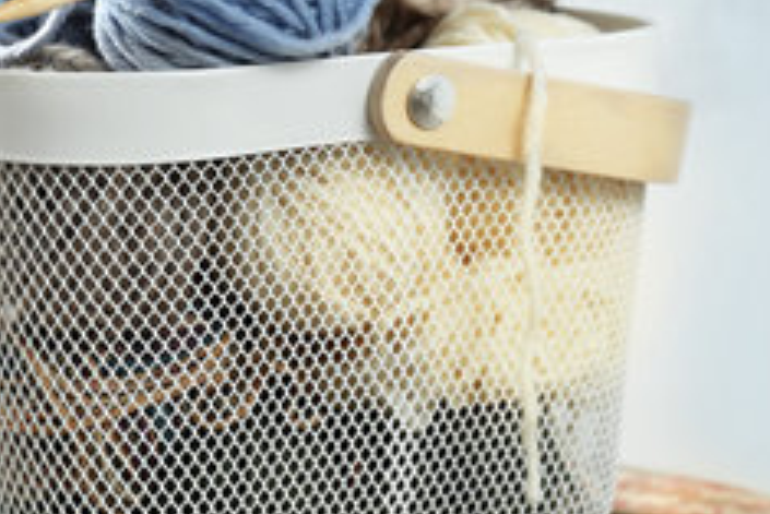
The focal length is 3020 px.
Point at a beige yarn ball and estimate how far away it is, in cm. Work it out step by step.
Position in the image: (345, 240)
Edges: (240, 273), (443, 207)
Span in the image = √((443 - 240)² + (273 - 207)²) = 213 px
True span ≈ 7.0 cm
Depth = focal length × true span / span in the image = 3020 × 7.0 / 213 = 99.2 cm
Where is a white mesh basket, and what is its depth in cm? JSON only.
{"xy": [227, 322], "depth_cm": 97.2}
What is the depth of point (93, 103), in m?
0.951
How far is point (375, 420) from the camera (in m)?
1.006
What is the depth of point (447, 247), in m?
1.008
